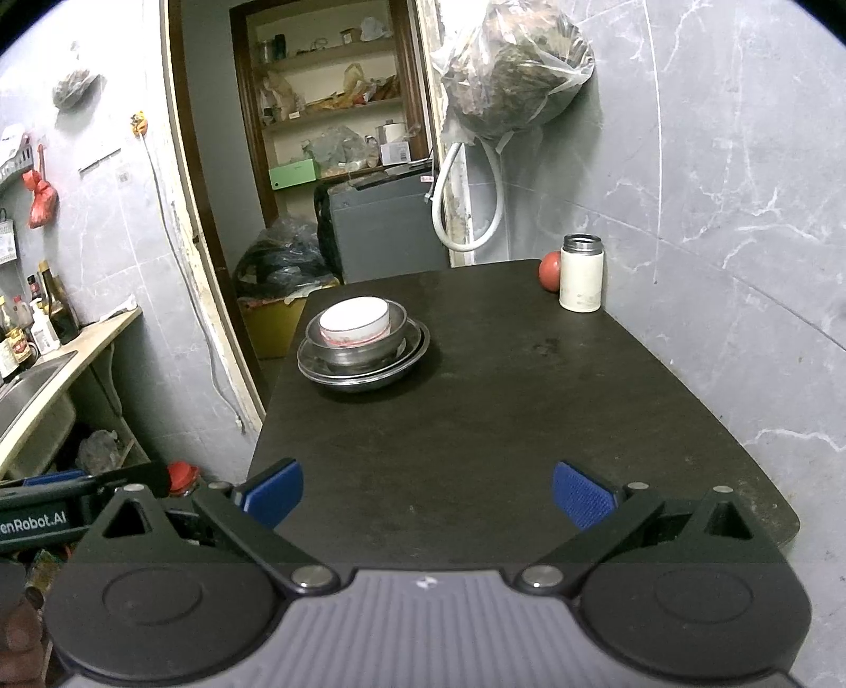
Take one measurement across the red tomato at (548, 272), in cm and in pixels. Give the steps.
True size ≈ 6.7 cm
Opposite edges: (548, 292), (550, 252)
Size in the image = √((550 − 548)² + (292 − 252)²) = 40 px
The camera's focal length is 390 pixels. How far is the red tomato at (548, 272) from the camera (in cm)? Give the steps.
Distance from the camera = focal length × true size / size in the image = 390 × 6.7 / 40 = 65.3 cm
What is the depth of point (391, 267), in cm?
141.3
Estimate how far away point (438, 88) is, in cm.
81.6
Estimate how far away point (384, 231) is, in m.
1.330
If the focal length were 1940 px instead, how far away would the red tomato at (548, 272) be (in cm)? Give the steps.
Distance from the camera = focal length × true size / size in the image = 1940 × 6.7 / 40 = 324.9 cm
